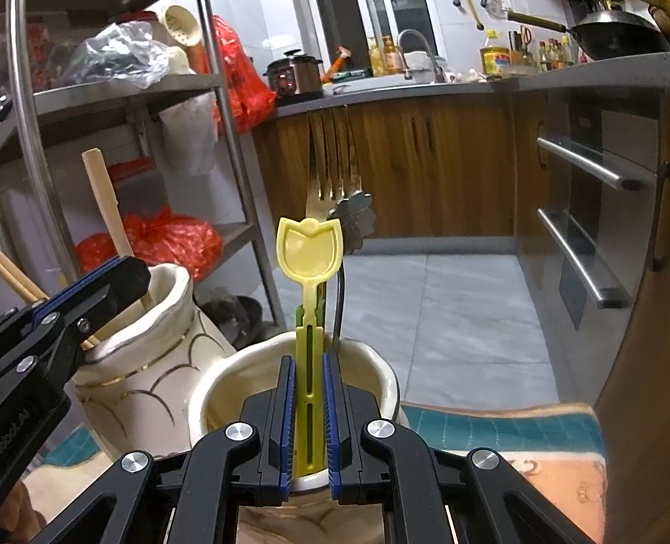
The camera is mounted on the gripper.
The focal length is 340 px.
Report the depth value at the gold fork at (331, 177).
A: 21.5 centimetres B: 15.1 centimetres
B
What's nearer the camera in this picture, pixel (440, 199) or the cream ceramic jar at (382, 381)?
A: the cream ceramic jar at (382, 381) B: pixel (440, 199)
A
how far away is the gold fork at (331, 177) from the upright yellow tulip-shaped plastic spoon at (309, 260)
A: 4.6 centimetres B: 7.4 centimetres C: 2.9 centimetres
A
